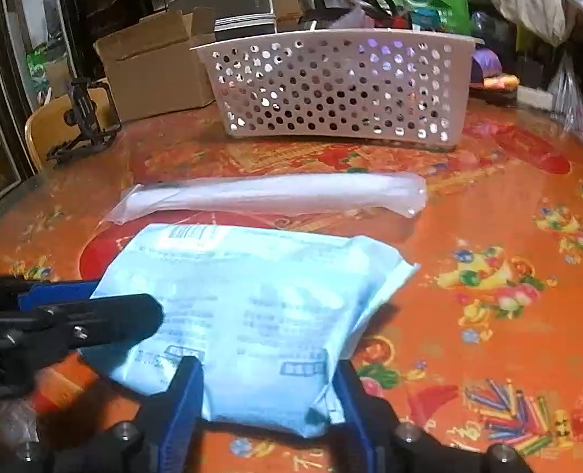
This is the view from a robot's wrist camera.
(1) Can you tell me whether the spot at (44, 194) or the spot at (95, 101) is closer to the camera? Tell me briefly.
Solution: The spot at (44, 194).
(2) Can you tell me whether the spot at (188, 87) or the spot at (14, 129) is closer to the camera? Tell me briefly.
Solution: The spot at (188, 87).
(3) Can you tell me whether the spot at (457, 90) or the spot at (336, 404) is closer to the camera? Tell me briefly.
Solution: The spot at (336, 404).
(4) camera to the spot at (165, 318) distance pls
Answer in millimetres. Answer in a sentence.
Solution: The spot at (165, 318) sits about 130 mm away.
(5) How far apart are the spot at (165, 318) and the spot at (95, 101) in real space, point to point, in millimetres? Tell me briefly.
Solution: Approximately 787 mm.
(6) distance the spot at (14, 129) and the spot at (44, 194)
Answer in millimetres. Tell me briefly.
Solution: 581 mm or so.
